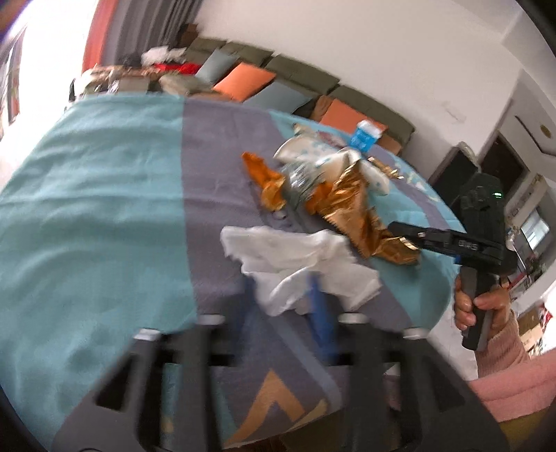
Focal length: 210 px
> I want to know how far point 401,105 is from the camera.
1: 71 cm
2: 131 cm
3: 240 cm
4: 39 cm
2
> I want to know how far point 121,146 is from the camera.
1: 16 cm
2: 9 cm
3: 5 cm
1
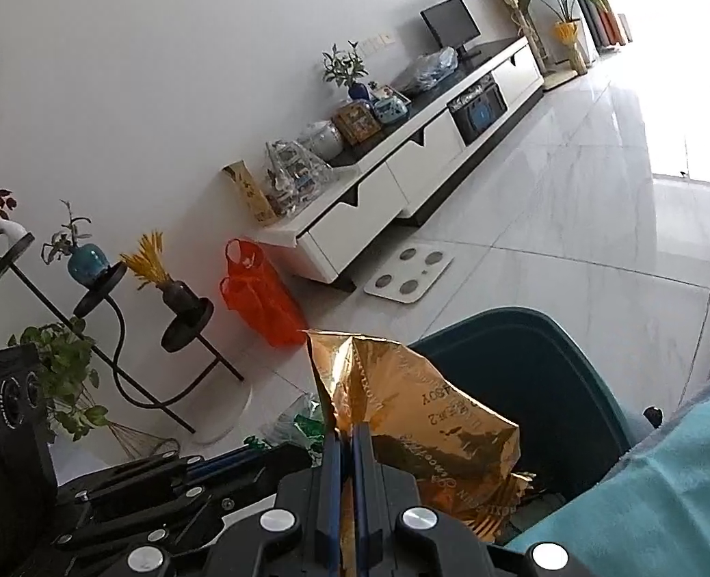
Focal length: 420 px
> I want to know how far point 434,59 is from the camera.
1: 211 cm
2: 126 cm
1
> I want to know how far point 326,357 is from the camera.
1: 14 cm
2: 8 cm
1
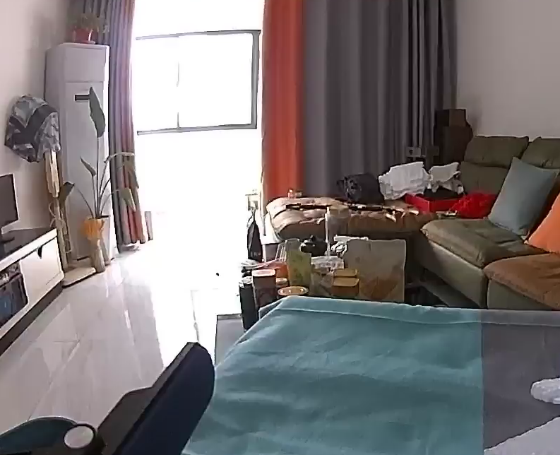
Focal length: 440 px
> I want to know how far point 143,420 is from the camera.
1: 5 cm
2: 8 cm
2
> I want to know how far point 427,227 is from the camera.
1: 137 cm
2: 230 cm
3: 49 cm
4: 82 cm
2
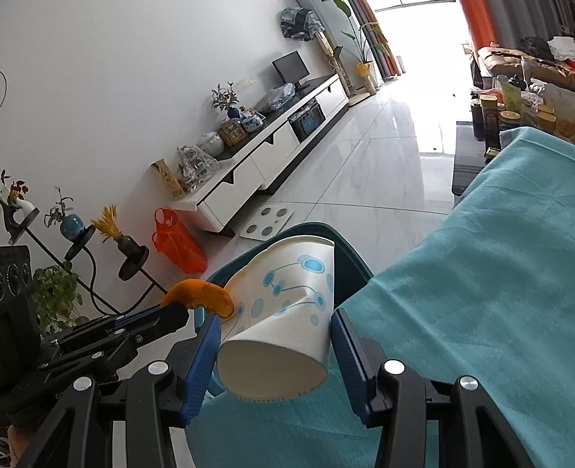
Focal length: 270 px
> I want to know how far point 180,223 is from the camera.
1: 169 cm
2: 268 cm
1
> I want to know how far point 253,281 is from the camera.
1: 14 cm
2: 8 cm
1
